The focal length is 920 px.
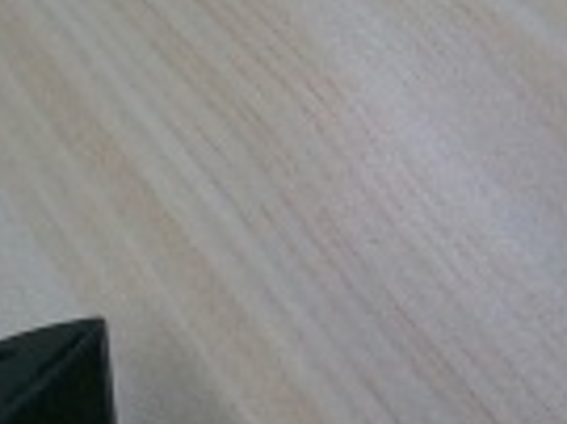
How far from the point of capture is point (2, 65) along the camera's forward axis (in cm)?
14.0

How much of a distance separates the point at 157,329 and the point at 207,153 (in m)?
0.026

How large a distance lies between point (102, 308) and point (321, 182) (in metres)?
0.031

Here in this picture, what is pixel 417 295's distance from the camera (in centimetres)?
10.9

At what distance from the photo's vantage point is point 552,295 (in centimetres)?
10.6

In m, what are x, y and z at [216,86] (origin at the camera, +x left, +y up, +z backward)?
(0.009, 0.017, -0.131)

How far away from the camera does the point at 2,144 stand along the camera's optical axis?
0.432 ft

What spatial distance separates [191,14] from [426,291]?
0.057 m

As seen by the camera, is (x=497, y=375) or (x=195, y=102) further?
(x=195, y=102)

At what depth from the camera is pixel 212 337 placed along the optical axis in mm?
111

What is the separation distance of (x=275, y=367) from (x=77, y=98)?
0.050 m

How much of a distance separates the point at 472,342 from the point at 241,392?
0.090 ft

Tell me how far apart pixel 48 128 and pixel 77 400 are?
0.062m

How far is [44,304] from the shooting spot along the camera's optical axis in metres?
0.117

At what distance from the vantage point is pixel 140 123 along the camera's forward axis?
0.426 feet

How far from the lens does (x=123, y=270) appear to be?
0.118 m

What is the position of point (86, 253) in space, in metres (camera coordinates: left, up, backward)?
(0.024, -0.006, -0.120)

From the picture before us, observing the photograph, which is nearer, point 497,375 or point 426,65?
point 497,375

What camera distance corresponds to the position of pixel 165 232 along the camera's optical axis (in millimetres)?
120

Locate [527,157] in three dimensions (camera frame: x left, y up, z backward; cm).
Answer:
(-3.2, 0.7, -11.7)

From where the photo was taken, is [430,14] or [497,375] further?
[430,14]
